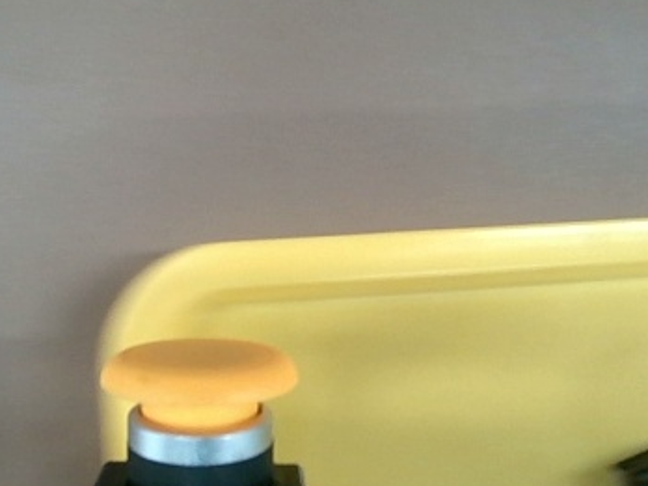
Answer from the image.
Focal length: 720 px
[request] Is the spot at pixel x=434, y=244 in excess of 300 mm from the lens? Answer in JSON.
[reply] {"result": false}
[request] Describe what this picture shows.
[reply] An orange mushroom-shaped button with a silver collar stands in front of a yellow tray-like object with a rounded corner, on a plain greyish-brown surface.
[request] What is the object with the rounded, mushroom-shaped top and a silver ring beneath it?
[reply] It looks like an orange push button on a dark base.
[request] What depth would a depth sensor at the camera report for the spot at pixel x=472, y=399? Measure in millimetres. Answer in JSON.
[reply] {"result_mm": 268}
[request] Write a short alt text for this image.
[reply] An orange button beside the rounded corner of a yellow tray on a grey-brown surface.
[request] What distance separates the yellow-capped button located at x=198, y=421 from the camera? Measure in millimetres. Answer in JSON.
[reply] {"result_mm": 141}
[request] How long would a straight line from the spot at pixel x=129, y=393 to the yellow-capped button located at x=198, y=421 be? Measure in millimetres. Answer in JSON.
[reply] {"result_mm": 15}
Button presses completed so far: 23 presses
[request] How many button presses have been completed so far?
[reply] 23 presses have been completed so far.
